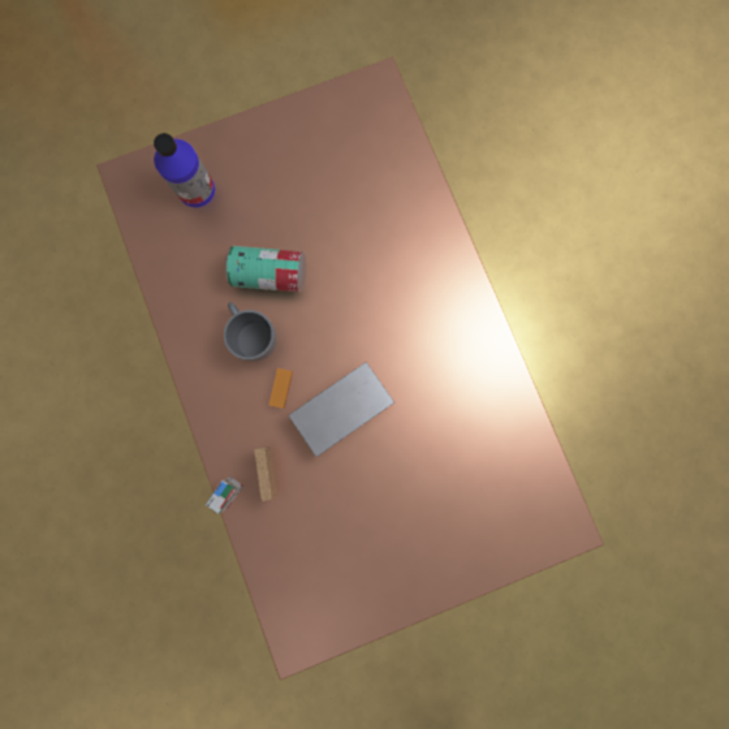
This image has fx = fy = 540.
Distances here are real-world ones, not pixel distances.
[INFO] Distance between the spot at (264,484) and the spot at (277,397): 14.2 cm
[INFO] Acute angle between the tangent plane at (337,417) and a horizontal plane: 0°
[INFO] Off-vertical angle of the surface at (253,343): 90°
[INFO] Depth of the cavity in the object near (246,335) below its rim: 6.0 cm
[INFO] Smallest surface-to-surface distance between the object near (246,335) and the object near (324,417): 9.7 cm
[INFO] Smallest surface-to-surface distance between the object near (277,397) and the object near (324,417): 1.7 cm
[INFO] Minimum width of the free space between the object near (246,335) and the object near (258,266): 2.9 cm
